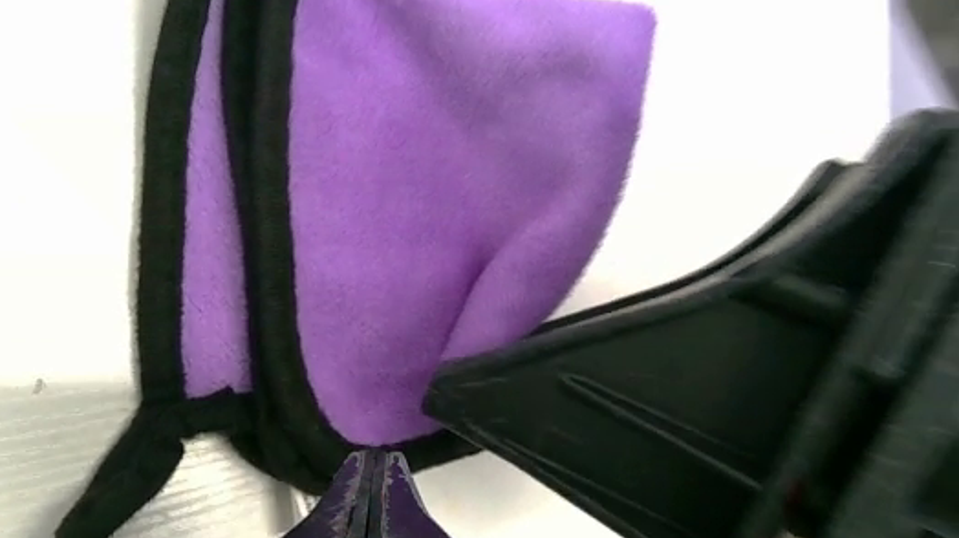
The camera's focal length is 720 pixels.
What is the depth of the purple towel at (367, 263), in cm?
19.7
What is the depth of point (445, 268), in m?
0.213
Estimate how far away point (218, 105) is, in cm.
17.5
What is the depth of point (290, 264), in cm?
18.2
